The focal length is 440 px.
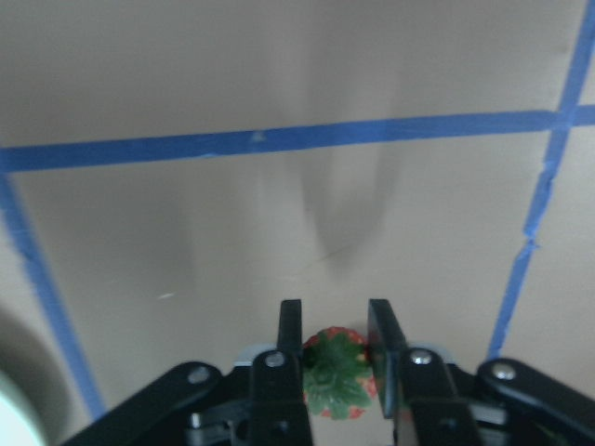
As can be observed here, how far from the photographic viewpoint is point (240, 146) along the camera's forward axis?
0.569ft

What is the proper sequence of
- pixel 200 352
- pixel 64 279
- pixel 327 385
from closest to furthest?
pixel 327 385 < pixel 64 279 < pixel 200 352

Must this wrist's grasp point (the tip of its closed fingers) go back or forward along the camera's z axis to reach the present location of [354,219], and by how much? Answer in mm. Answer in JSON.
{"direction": "forward", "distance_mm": 43}

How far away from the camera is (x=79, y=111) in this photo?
0.156 meters

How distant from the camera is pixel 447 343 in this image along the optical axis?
0.851ft

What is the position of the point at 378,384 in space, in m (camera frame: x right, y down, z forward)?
(0.022, 0.049, 0.131)

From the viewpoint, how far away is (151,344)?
217 millimetres

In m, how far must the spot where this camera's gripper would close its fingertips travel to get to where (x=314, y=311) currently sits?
0.068

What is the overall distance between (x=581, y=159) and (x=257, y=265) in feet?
0.538

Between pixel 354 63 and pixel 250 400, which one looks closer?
pixel 250 400

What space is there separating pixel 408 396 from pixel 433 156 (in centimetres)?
12.1

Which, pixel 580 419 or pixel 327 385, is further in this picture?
pixel 327 385

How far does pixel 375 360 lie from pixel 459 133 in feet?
0.351

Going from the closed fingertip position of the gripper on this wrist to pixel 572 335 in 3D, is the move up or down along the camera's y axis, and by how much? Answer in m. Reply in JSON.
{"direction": "down", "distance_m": 0.035}

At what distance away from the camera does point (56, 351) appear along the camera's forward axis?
208mm

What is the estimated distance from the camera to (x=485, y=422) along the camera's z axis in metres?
0.081

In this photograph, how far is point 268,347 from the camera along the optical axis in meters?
0.120

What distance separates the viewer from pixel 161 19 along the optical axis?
14.6 cm

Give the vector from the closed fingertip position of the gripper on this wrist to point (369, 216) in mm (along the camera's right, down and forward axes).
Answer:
(19, -41, 43)

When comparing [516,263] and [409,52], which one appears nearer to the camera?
[409,52]

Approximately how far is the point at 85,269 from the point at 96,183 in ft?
0.141

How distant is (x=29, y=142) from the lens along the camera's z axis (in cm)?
15.8

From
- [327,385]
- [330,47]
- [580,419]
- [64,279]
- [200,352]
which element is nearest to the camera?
[580,419]

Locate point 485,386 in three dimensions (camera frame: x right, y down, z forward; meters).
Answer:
(0.044, 0.040, 0.106)

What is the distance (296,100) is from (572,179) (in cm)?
14.6

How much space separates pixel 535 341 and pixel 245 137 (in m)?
0.227

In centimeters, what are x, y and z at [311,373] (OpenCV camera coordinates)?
(0.2, 4.9, 14.0)
